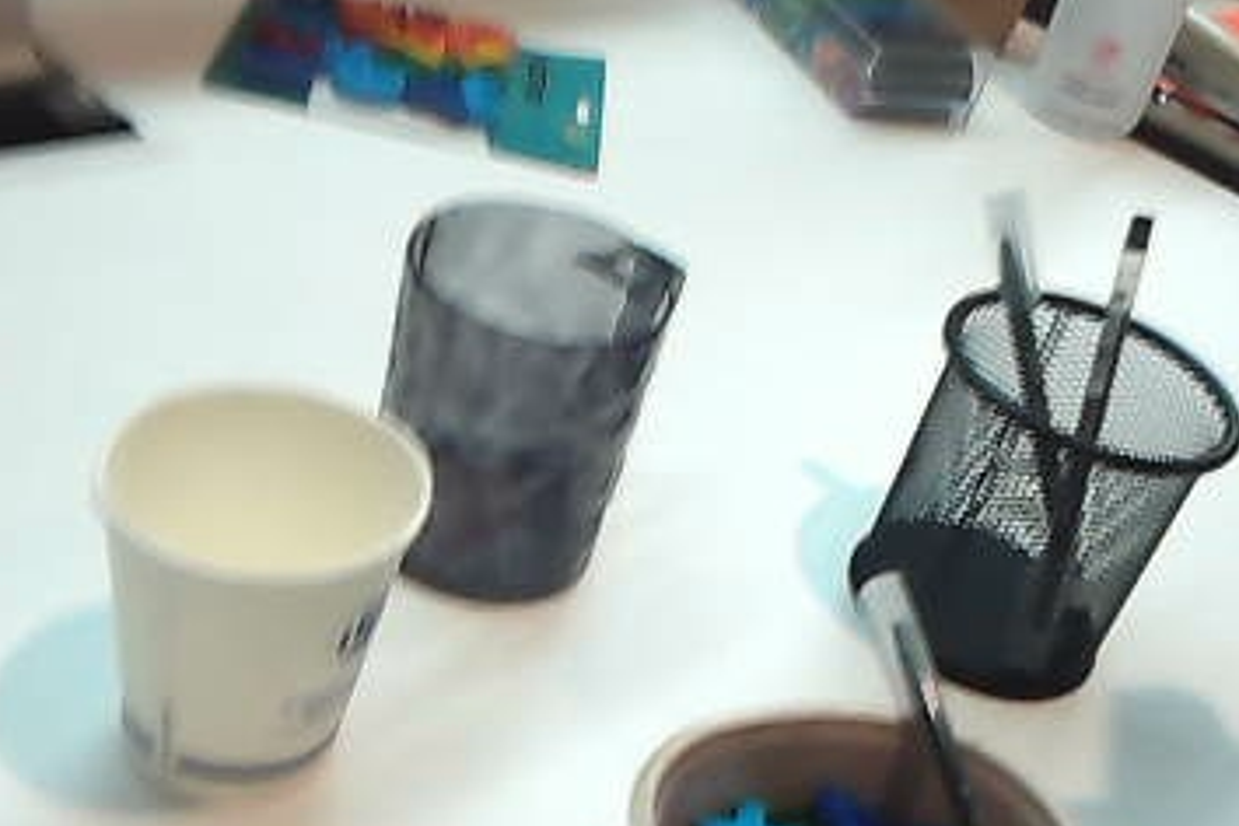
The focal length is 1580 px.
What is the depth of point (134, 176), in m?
0.620
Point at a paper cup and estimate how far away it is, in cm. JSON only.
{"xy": [264, 505], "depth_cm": 39.5}
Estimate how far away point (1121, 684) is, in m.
0.509
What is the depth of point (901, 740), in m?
0.399
